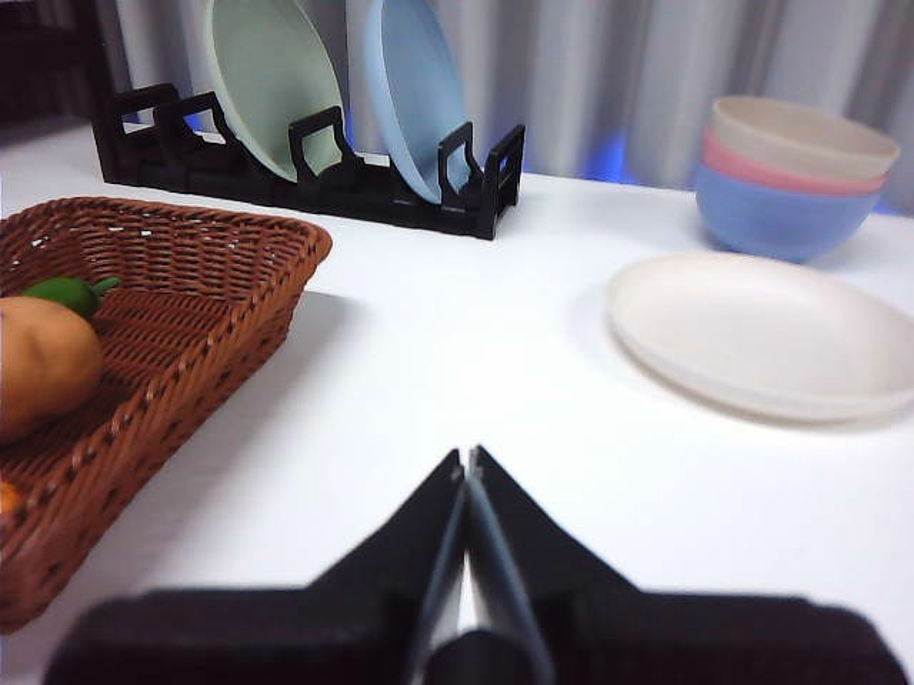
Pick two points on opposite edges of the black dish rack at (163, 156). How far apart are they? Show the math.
Physical span ≈ 41.3 cm
Opposite edges: (94, 134), (518, 184)
Apparent span = √((518 − 94)² + (184 − 134)²) = 427 px
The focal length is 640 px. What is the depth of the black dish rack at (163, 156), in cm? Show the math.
Distance = focal length × physical span / apparent span = 640 × 41.3 / 427 = 61.9 cm
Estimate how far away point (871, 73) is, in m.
0.66
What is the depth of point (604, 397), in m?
0.37
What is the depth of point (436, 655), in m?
0.09
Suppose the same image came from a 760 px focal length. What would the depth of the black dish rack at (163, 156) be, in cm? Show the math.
Distance = focal length × physical span / apparent span = 760 × 41.3 / 427 = 73.5 cm
